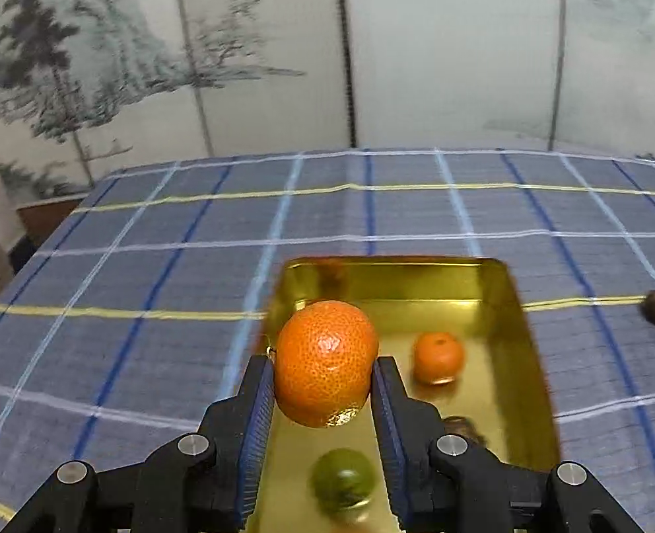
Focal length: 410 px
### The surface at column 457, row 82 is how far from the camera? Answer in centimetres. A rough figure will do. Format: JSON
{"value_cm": 81}

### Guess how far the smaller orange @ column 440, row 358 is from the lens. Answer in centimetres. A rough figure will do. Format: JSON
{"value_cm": 26}

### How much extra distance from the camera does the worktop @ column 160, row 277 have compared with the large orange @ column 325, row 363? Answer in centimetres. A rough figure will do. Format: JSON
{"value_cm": 28}

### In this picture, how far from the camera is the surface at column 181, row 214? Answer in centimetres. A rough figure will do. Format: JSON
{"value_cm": 49}

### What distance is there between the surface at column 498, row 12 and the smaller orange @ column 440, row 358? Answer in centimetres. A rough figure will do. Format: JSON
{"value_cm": 80}

